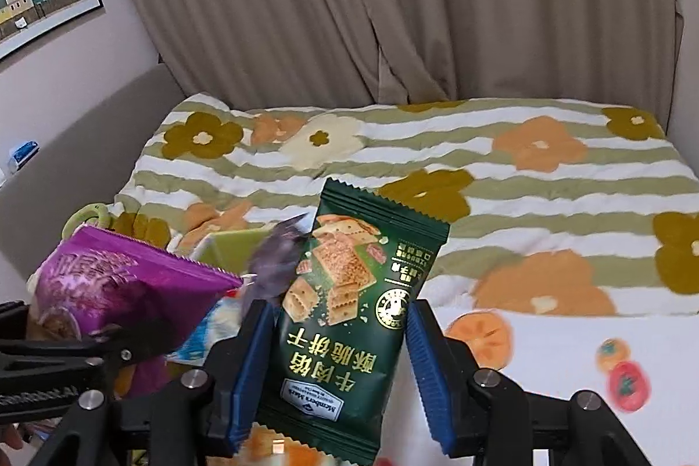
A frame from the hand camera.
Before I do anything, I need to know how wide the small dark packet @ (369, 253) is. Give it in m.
0.042m
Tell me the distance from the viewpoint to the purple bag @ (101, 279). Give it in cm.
13.7cm
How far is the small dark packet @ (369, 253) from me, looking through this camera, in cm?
12.1cm
